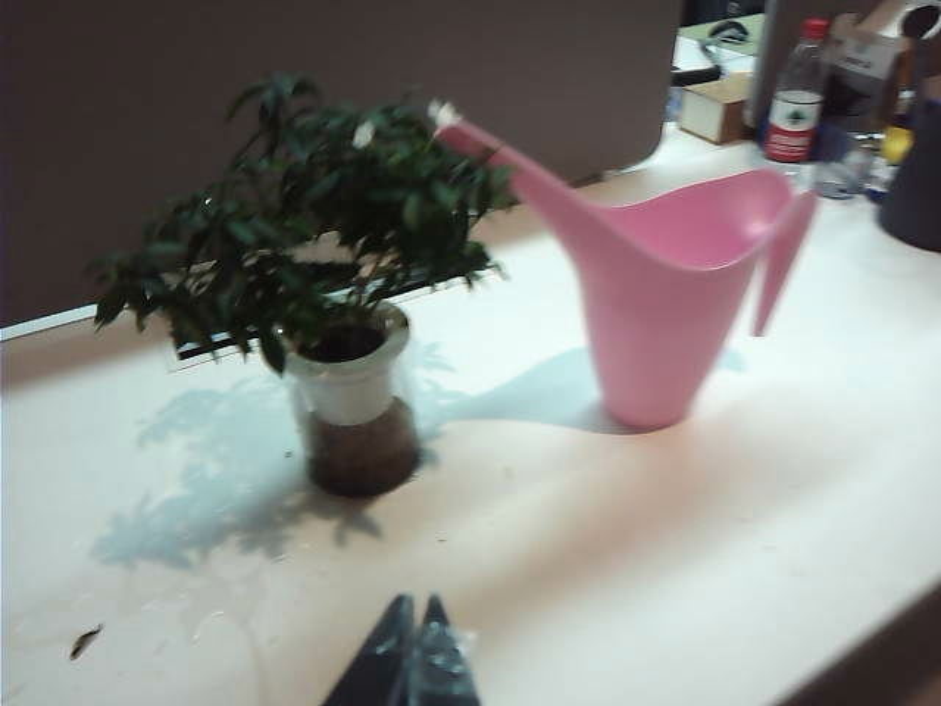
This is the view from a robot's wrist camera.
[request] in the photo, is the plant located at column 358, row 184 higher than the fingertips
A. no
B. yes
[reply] B.
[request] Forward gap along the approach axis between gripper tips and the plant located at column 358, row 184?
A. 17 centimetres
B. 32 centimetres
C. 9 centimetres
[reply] B.
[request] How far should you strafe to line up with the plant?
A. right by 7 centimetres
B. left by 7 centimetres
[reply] B.
